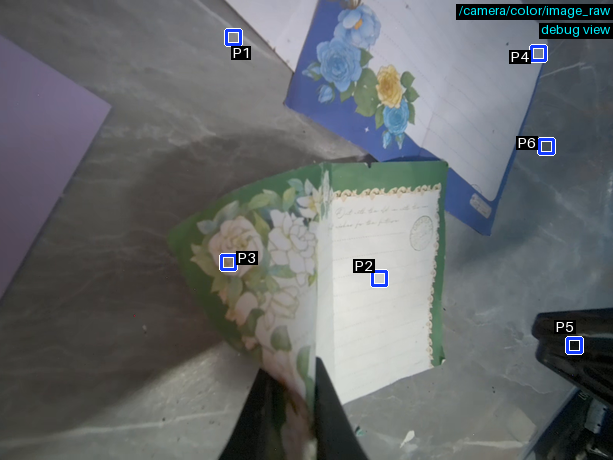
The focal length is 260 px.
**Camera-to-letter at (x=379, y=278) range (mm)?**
148

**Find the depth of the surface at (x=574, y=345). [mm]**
129

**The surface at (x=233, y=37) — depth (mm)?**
98

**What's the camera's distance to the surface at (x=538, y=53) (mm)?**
188

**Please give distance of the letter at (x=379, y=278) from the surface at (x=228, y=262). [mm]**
95

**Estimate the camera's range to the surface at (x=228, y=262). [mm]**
80

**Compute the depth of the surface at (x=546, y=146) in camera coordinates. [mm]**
209

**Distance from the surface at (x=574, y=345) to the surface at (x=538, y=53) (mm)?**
181

